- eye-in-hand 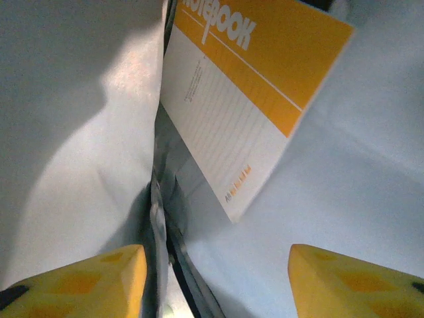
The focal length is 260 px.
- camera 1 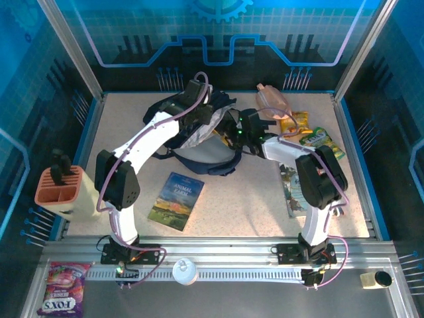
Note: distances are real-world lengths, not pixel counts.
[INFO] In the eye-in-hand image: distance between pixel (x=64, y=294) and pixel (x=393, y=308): 7.6 centimetres
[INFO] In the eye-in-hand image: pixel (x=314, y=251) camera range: 8.1 centimetres
